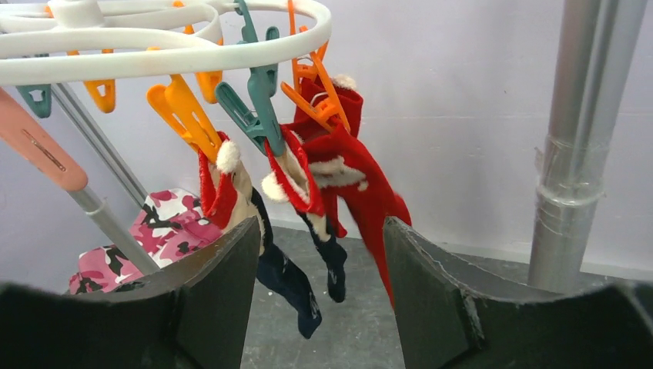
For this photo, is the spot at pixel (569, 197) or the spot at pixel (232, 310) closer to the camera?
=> spot at pixel (232, 310)
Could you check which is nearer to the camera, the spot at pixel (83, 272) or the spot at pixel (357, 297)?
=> spot at pixel (357, 297)
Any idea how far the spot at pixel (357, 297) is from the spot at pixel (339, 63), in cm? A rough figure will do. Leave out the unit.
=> 36
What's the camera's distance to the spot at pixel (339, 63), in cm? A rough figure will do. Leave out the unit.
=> 46
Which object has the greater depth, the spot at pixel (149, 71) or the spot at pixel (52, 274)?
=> spot at pixel (52, 274)
